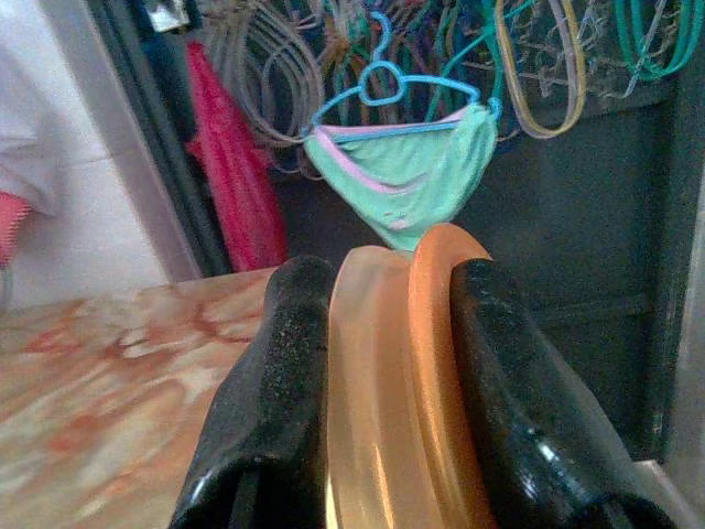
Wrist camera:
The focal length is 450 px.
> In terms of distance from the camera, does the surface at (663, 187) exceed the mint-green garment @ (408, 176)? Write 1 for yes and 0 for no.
1
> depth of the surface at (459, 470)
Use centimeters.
6.5
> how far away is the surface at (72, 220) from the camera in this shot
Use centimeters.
60.4
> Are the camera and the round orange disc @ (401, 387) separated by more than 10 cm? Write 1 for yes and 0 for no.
0
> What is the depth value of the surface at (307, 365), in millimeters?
67
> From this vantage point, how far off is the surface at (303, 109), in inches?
25.7
